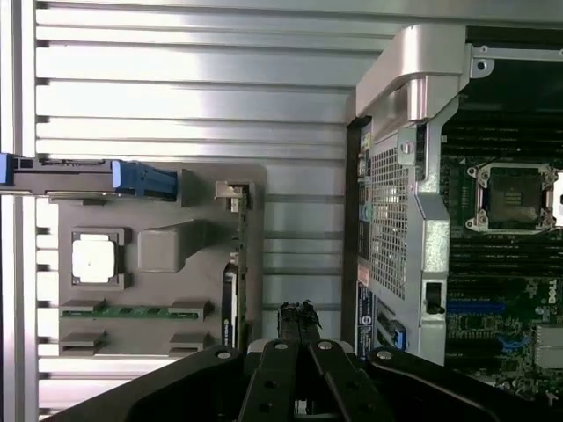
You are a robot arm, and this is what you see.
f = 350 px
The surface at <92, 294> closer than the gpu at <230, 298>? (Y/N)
N

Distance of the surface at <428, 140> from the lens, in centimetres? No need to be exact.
That's 23 cm.

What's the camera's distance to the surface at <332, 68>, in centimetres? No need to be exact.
Looks like 37 cm.

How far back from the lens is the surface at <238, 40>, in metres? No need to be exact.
Maybe 0.37 m.

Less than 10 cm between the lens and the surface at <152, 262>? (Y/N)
N

